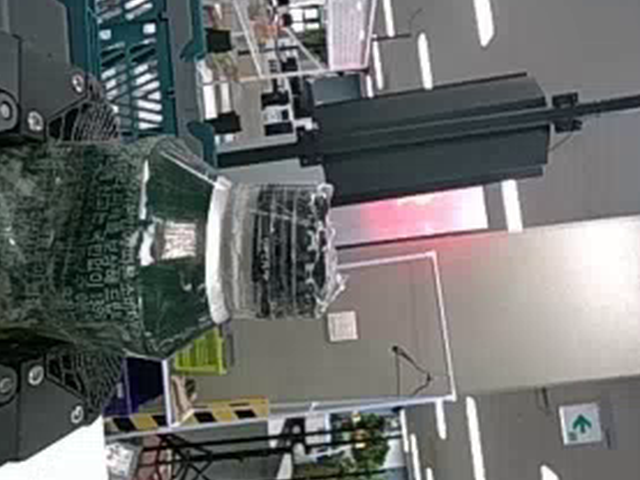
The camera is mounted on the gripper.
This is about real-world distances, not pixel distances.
The Euclidean distance from pixel (618, 248) to pixel (428, 241) measures 0.78 metres.
The straight-line distance between pixel (636, 107) and pixel (627, 414) is 1.81 metres.
Out of pixel (588, 462) and pixel (428, 241), closest to the camera is pixel (428, 241).
The distance between the lens and pixel (541, 229) is 2.15 metres.
